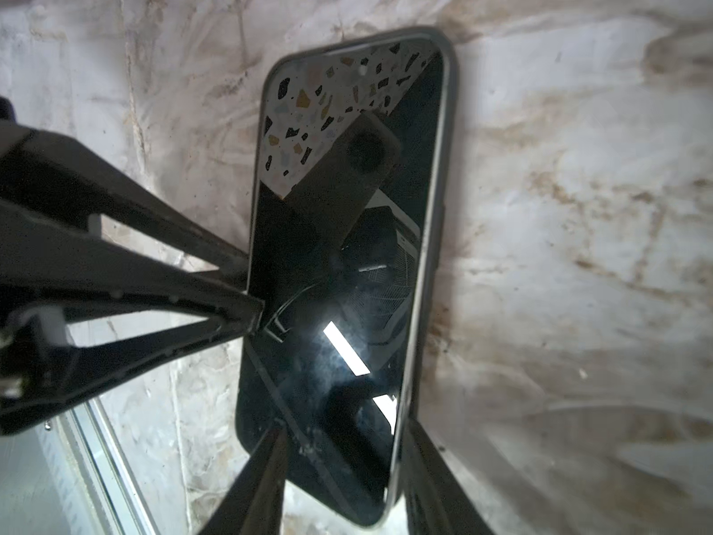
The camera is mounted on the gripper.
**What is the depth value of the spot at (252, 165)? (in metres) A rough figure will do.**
I'd say 0.14 m.

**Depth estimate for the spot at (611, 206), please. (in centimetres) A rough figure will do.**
It's 8 cm away.

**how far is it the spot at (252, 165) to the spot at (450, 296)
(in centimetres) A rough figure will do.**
roughly 10 cm

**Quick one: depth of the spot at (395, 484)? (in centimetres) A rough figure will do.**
10 cm, roughly.

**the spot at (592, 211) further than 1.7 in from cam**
Yes.

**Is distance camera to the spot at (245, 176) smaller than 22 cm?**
Yes.

